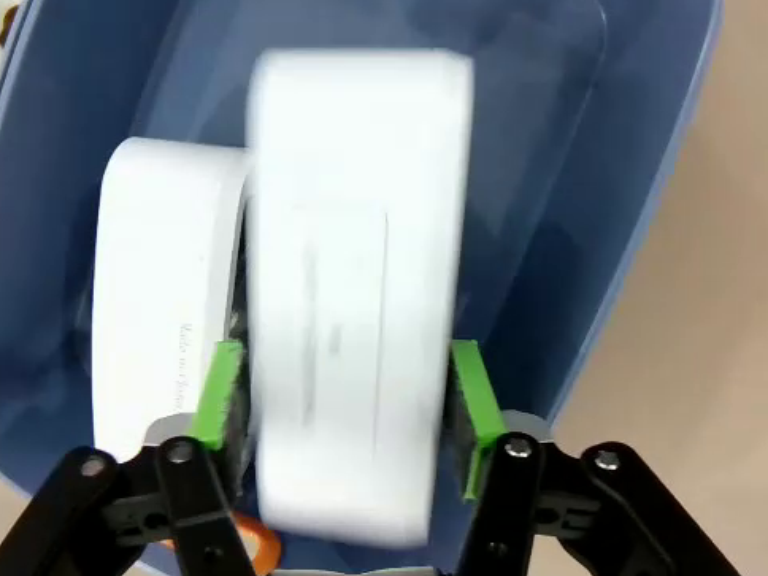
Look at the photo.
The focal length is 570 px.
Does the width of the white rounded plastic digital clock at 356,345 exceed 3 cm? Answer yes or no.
yes

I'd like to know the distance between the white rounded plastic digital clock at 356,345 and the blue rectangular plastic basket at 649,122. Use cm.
I'd say 10.6 cm.

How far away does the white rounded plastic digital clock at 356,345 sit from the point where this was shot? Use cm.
15.6 cm, roughly.

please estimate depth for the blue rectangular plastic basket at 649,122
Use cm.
Somewhere near 15.5 cm.

